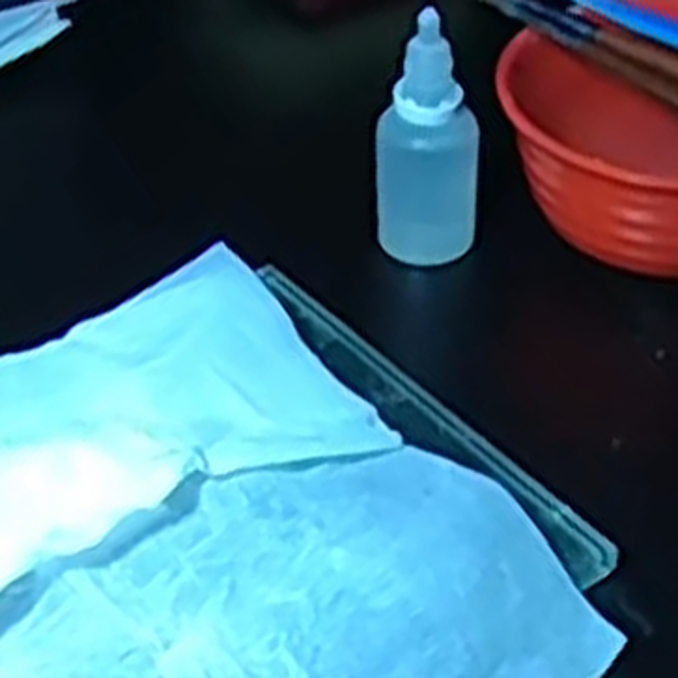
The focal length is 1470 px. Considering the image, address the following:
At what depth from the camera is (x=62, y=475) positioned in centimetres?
35.8

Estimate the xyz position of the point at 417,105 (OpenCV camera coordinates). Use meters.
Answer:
(0.023, -0.067, 0.438)

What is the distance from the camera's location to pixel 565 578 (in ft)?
1.13

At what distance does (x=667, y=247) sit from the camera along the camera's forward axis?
0.43 metres

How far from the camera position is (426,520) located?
34.5 cm

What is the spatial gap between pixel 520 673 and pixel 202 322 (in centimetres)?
13.2

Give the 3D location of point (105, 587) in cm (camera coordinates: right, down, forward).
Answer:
(-5.4, 5.7, 33.8)

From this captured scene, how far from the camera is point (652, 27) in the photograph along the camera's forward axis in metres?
0.47

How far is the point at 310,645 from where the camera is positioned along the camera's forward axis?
1.057 feet

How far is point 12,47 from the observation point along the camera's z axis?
1.795 ft

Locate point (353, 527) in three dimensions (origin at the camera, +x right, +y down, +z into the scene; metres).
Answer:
(0.003, 0.044, 0.344)

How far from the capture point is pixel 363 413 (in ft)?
1.25

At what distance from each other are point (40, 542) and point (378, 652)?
0.08 meters

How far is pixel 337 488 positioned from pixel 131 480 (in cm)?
4.9

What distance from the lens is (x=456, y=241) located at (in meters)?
0.47

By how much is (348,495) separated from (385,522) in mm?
12

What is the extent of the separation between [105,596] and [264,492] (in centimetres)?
4.5

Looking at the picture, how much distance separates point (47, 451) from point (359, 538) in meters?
0.08
